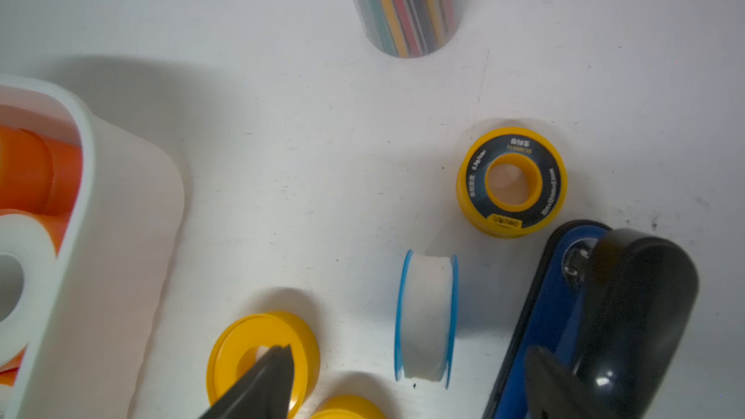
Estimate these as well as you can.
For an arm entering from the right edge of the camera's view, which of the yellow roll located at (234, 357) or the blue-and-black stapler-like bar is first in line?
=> the blue-and-black stapler-like bar
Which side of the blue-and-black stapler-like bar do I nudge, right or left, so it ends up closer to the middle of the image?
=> right
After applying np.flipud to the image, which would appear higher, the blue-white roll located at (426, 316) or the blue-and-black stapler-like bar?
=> the blue-and-black stapler-like bar
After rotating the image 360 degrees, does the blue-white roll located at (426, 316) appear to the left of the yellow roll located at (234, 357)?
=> no
